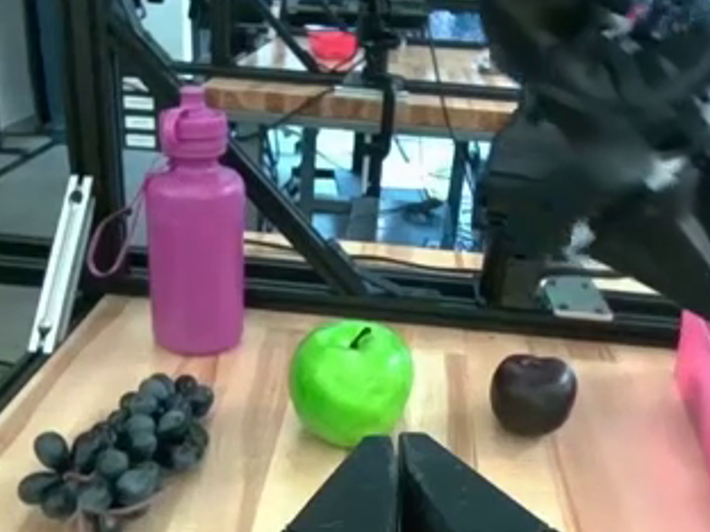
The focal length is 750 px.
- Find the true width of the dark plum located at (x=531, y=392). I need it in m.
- 0.055 m
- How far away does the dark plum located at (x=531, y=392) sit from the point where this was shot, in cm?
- 48.8 cm
